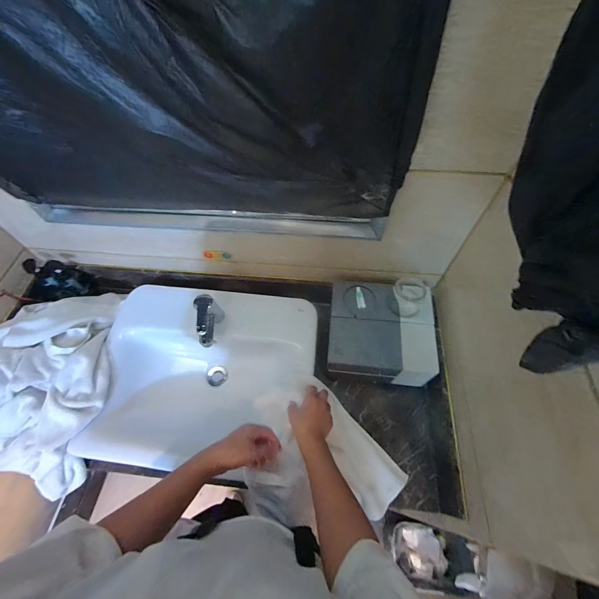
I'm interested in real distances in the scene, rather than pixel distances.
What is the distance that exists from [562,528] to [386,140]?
0.57m

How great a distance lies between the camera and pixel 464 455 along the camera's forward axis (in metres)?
0.60

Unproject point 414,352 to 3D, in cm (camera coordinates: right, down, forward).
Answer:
(28.1, 12.9, 73.5)

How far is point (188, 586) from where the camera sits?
0.25m

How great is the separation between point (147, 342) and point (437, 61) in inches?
33.16

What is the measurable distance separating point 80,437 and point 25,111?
2.098 ft

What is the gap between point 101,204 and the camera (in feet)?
2.27

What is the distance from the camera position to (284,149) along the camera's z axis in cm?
51.1

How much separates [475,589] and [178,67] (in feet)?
3.56

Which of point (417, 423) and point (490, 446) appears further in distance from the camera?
point (417, 423)

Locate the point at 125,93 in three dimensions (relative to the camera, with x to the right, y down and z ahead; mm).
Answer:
(-250, -296, 432)

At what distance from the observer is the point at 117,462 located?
2.238 ft

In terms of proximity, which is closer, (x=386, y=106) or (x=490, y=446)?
(x=386, y=106)

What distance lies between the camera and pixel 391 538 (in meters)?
0.97

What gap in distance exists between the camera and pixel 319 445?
1.750 feet

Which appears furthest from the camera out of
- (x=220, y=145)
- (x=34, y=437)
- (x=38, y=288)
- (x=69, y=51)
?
(x=38, y=288)

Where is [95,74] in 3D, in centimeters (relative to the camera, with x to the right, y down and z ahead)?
(-28.1, -30.9, 41.4)

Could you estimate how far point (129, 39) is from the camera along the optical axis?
0.38 metres

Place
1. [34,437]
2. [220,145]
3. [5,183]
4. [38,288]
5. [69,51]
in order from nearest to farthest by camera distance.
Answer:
[69,51] → [220,145] → [5,183] → [34,437] → [38,288]

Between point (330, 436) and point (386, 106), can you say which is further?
point (330, 436)

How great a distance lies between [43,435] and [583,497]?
0.94m

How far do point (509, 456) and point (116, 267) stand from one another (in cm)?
103.3

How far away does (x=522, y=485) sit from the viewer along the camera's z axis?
444mm
